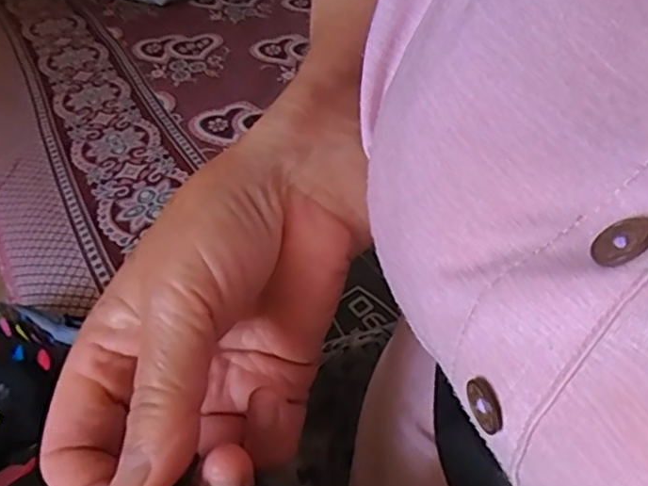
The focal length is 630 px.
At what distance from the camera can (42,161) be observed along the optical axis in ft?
2.945

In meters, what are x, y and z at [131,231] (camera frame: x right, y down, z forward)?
(-0.218, -0.016, 0.740)

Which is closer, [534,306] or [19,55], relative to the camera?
[534,306]

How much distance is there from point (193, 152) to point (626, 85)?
2.547ft

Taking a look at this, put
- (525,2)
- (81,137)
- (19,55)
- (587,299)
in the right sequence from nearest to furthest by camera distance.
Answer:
1. (587,299)
2. (525,2)
3. (81,137)
4. (19,55)

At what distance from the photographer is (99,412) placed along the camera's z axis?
215 mm

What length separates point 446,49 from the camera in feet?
0.546

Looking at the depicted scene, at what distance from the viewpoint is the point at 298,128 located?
8.99 inches

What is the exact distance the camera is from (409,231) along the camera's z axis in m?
0.171

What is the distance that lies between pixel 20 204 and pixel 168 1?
0.716 metres

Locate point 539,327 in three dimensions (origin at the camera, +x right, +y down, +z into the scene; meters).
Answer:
(0.044, 0.017, 0.129)

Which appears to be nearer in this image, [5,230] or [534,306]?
[534,306]

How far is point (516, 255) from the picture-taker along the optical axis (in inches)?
5.48

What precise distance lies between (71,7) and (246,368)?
137.9cm

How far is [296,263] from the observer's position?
220 mm

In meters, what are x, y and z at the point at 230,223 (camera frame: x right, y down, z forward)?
(-0.029, -0.007, 0.204)

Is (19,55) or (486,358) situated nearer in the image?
(486,358)

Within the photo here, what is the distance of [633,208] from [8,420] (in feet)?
1.647

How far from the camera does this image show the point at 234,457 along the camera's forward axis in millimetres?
189

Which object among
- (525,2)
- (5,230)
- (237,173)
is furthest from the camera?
(5,230)

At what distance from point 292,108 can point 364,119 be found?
0.028 metres

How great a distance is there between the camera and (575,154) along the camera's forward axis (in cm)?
13.3

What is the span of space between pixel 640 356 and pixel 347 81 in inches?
6.56
